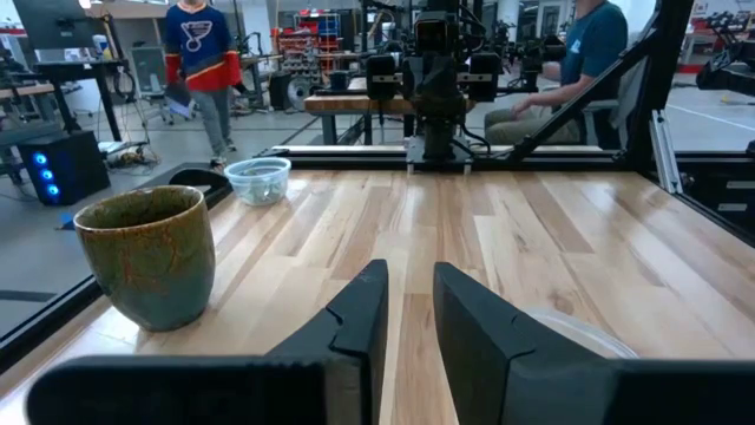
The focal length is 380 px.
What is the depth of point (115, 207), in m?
0.347
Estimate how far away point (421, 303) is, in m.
0.378
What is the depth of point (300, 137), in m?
3.601
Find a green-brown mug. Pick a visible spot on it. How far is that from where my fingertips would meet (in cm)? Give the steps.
Where the fingertips would meet: pixel (415, 282), depth ≈ 11.0 cm
Green-brown mug: pixel (145, 231), depth ≈ 28.9 cm
Forward = object depth − fingertip depth = 28.9 − 11.0 = 17.9 cm
Right of the fingertips ≈ -18.9 cm
Down from the fingertips ≈ -0.6 cm
Distance = √(forward² + right² + down²) = √(17.9² + (-18.9)² + (-0.6)²) = 26.0 cm
